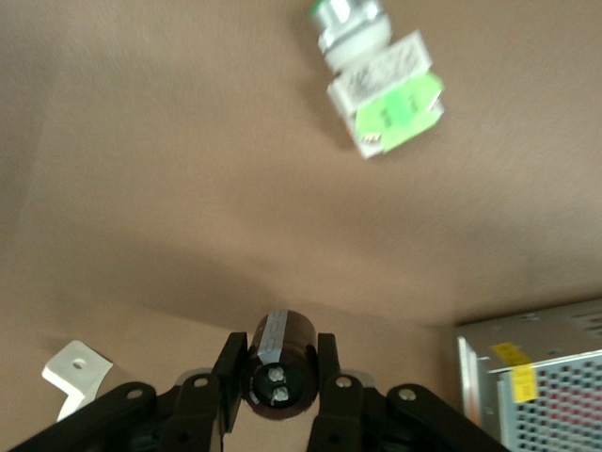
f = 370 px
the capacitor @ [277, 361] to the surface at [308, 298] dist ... 64 mm.
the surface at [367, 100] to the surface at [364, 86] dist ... 5 mm.
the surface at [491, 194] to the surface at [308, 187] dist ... 92 mm.
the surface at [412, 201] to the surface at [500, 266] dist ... 62 mm.
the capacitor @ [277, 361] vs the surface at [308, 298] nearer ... The capacitor @ [277, 361].
